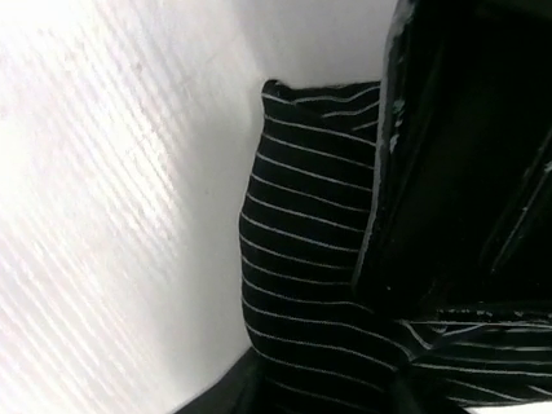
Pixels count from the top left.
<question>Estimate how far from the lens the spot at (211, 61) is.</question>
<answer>Roughly 0.126 meters.</answer>
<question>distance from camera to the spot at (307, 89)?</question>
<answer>Roughly 0.124 meters from the viewpoint.</answer>
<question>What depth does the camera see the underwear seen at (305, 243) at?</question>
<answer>Approximately 0.117 meters.</answer>
